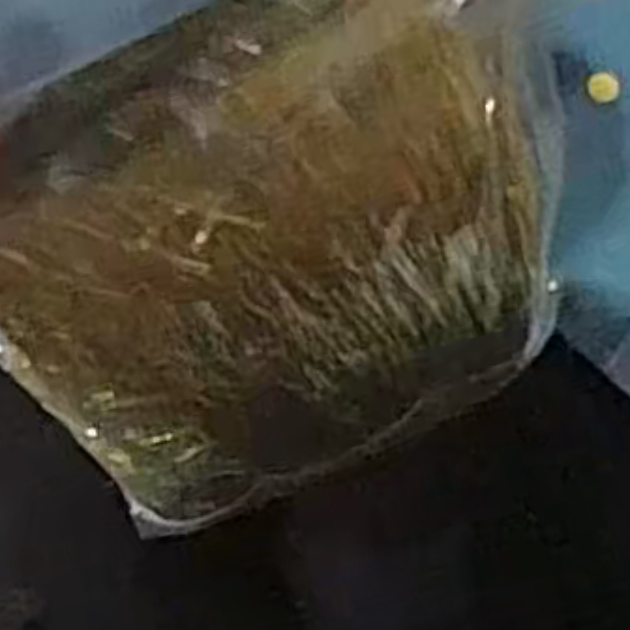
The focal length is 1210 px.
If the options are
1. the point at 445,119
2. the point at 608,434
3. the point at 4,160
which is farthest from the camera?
the point at 608,434

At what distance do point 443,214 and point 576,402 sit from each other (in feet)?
0.759

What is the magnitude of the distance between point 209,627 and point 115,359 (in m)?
0.188

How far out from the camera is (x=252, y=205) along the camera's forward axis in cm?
31.5

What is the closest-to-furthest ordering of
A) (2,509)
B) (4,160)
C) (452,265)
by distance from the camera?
1. (4,160)
2. (452,265)
3. (2,509)

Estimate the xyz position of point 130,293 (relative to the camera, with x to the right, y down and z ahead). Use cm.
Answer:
(-4.8, -0.6, 31.3)

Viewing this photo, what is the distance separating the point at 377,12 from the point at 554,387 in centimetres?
29.1

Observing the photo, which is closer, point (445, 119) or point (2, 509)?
point (445, 119)

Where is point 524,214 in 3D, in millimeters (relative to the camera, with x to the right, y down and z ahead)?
(62, -30, 367)

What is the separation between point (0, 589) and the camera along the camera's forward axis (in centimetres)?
44.0

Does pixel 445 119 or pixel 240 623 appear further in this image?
pixel 240 623

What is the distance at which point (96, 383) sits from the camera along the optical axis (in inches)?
13.11

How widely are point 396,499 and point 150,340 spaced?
8.98 inches

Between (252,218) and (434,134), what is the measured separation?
0.180 ft

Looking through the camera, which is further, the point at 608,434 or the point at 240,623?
the point at 608,434

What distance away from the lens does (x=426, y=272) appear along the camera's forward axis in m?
0.361

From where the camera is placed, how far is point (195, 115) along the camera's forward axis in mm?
290

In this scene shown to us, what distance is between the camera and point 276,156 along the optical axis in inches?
12.21

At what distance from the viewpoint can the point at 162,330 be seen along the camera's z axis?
13.04 inches

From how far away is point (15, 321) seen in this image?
0.306 m

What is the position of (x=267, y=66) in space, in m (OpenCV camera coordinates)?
(-0.012, -0.061, 0.294)

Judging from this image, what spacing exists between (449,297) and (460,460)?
18.8 centimetres

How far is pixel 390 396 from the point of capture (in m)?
0.404
